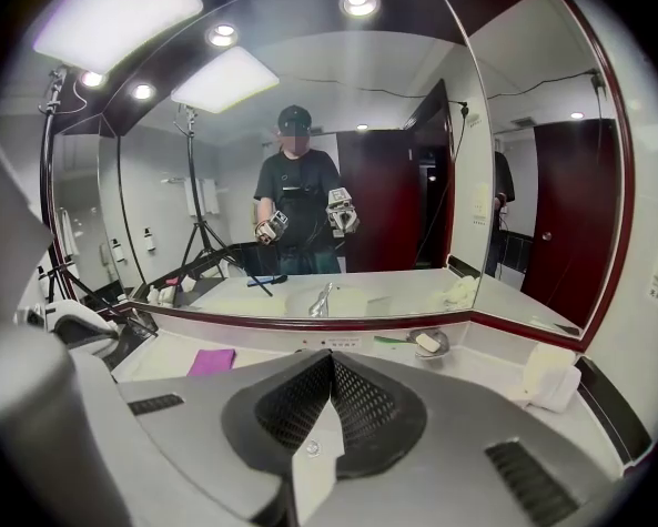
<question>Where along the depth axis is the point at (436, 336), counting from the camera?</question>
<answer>The point at (436, 336) sits about 36.2 centimetres away.</answer>
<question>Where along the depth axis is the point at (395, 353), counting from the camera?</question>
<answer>The point at (395, 353) sits about 31.8 centimetres away.</answer>
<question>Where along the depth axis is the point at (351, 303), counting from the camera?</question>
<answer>The point at (351, 303) sits about 72.1 centimetres away.</answer>
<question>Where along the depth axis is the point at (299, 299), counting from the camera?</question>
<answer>The point at (299, 299) sits about 79.2 centimetres away.</answer>
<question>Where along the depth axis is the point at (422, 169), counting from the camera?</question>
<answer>The point at (422, 169) sits about 137.1 centimetres away.</answer>
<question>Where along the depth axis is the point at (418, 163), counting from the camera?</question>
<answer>The point at (418, 163) sits about 135.8 centimetres away.</answer>
